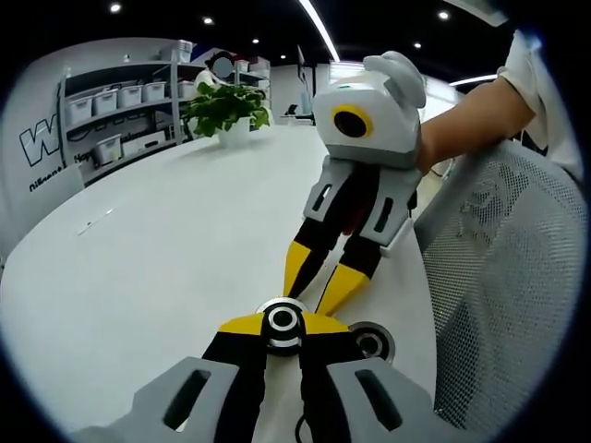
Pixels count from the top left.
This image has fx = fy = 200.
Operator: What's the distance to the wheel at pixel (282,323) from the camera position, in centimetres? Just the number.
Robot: 11.7
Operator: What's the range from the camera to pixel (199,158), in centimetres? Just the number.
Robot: 63.9
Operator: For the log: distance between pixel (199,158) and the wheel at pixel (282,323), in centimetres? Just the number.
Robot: 69.8
